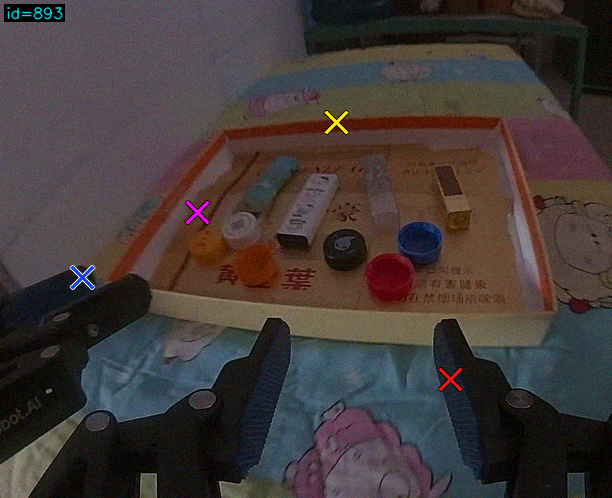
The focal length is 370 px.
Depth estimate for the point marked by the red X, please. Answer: Approximately 3.7 inches
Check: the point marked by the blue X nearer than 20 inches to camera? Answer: Yep
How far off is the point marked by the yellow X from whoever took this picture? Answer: Approximately 14.2 inches
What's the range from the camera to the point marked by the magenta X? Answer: Approximately 13.4 inches
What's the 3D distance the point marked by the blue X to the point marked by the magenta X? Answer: Approximately 6.8 inches
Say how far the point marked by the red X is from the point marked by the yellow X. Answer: Approximately 12.3 inches
